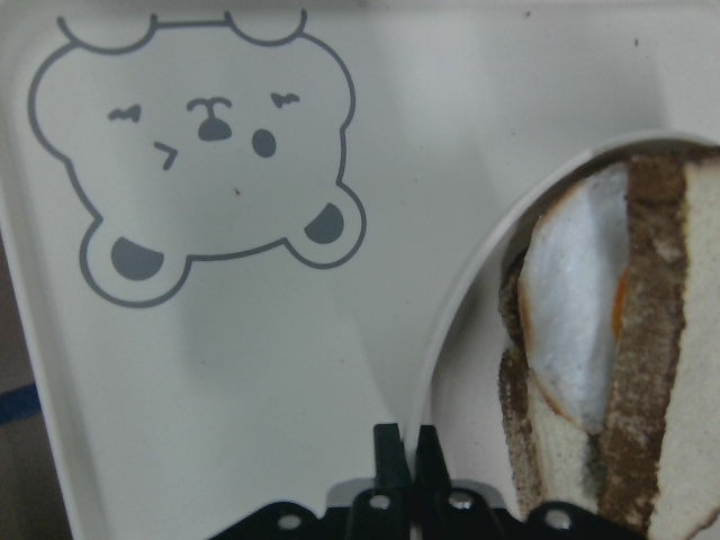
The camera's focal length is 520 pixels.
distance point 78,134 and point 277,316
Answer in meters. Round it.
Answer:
0.09 meters.
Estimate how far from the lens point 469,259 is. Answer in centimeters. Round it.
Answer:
22 centimeters.
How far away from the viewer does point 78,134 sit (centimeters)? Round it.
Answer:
18 centimeters.
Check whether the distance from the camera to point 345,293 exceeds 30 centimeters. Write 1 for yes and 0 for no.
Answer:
0
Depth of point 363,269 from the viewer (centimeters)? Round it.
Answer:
21 centimeters.
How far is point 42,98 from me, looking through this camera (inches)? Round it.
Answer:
7 inches.
